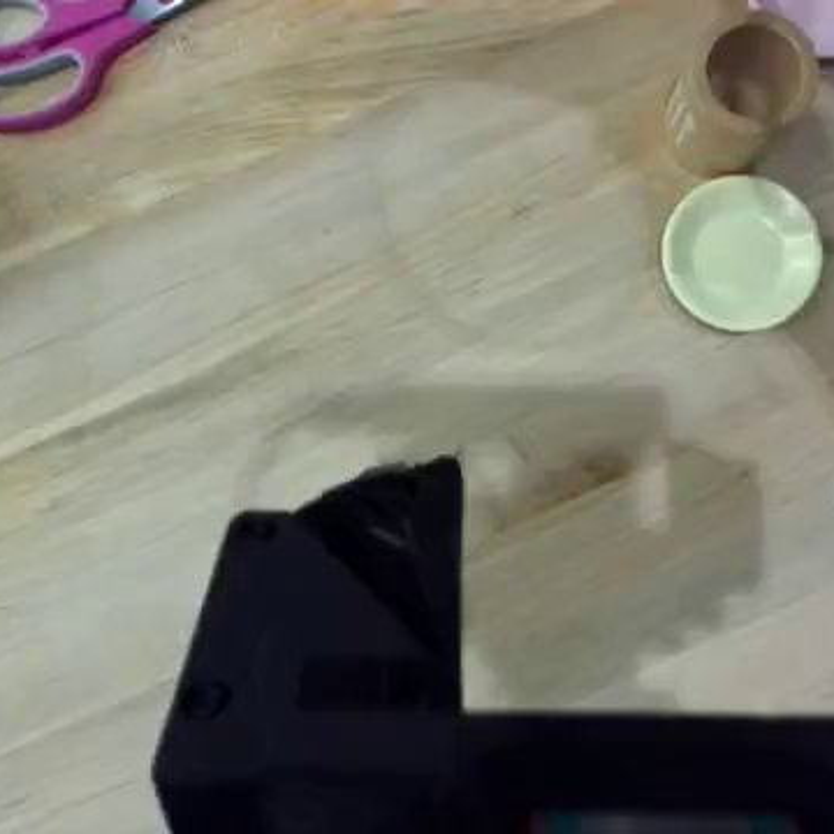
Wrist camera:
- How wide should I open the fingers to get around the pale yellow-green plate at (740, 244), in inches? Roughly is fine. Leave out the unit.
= 3
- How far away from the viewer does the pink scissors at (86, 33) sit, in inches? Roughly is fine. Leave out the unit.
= 17
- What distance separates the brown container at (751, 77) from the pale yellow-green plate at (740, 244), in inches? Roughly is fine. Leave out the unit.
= 3
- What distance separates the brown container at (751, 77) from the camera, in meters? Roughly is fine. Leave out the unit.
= 0.40
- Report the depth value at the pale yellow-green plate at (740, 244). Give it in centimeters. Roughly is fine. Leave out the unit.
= 43
